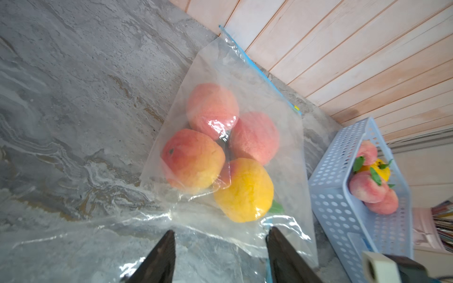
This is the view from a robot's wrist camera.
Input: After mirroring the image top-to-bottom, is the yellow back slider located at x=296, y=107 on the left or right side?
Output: Right.
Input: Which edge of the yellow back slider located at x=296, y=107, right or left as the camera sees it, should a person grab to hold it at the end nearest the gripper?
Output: Left.
